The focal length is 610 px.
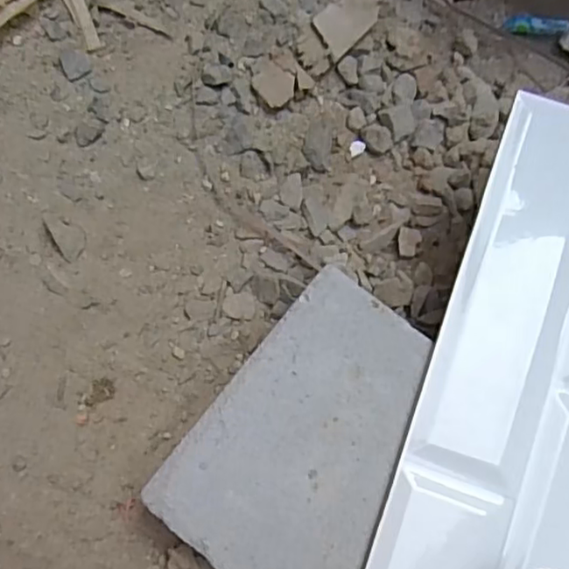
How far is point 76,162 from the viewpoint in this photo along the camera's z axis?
0.468 m

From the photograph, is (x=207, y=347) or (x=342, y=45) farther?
(x=342, y=45)

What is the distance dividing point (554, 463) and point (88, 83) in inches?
16.99

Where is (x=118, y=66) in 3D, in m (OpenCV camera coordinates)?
(-0.136, -0.178, 0.492)

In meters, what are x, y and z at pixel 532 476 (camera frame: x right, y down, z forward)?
(0.150, 0.118, 0.388)

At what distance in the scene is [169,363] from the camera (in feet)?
1.477

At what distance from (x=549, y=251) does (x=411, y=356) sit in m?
0.112

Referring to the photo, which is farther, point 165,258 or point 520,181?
point 165,258

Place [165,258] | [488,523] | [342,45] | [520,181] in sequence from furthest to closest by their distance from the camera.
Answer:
1. [342,45]
2. [165,258]
3. [520,181]
4. [488,523]

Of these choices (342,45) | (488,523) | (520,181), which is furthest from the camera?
(342,45)

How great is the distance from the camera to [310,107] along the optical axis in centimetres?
52.4

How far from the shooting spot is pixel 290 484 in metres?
0.380

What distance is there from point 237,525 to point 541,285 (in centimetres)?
24.7

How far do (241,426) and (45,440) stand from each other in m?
0.155

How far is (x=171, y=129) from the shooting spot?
491 millimetres

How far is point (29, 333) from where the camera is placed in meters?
0.433

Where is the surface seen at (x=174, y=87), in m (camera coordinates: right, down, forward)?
(-0.090, -0.159, 0.495)

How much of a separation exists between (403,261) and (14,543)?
0.363m

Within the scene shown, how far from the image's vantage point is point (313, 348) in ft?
1.303

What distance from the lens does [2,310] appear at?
42.9 centimetres

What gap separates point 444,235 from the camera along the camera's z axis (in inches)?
20.39

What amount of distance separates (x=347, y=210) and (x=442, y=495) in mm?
227
